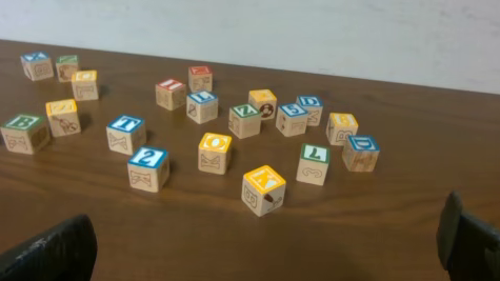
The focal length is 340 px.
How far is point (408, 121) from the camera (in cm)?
50.3
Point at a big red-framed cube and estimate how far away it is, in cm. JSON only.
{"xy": [170, 89], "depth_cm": 44.7}
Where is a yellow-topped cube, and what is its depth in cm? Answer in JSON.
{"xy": [263, 184], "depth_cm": 31.0}
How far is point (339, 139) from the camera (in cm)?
42.3
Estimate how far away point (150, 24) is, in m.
0.588
